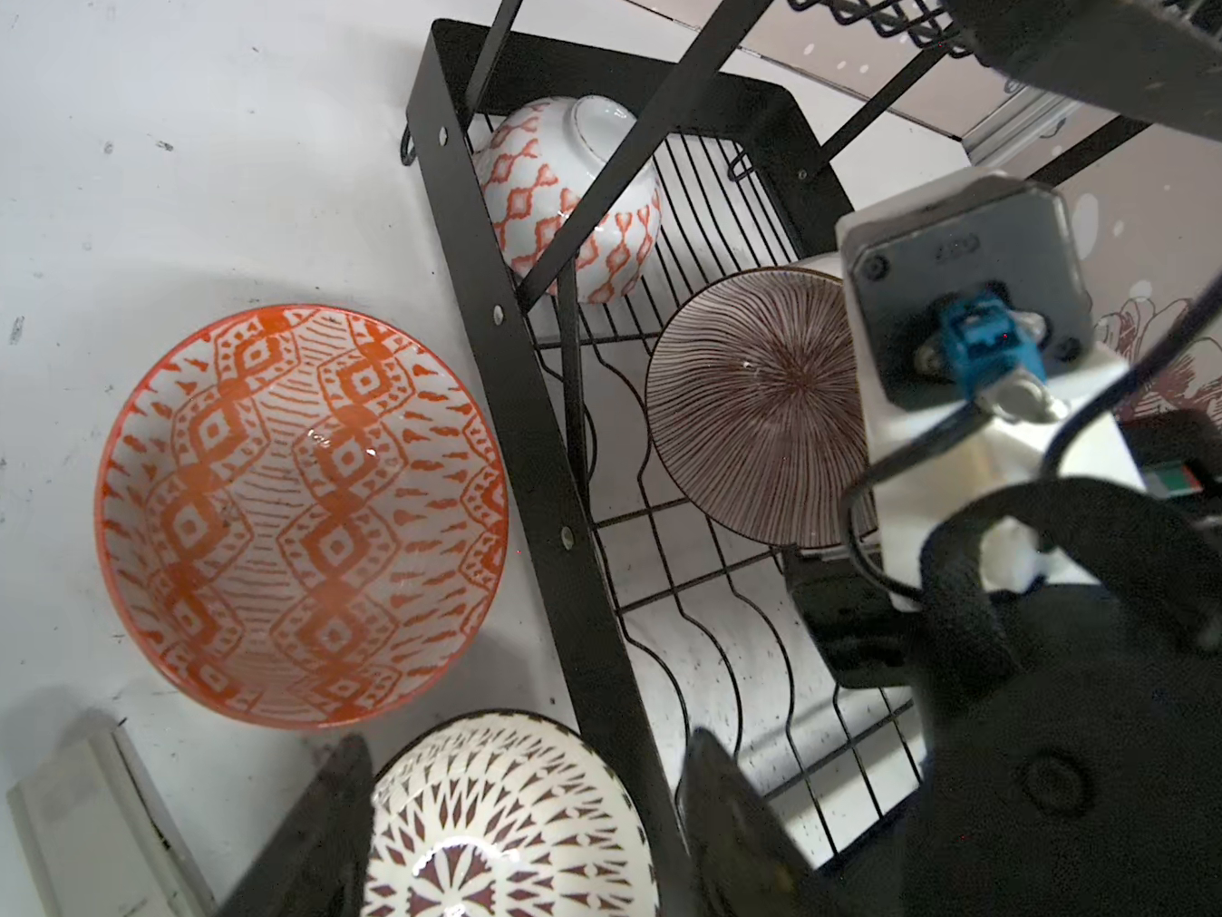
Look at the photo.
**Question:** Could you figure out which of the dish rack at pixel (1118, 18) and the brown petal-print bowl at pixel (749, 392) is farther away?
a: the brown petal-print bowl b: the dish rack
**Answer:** a: the brown petal-print bowl

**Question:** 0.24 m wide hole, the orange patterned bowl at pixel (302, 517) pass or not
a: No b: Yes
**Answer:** b: Yes

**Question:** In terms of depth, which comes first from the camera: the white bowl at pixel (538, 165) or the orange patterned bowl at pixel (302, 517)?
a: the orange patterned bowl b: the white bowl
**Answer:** a: the orange patterned bowl

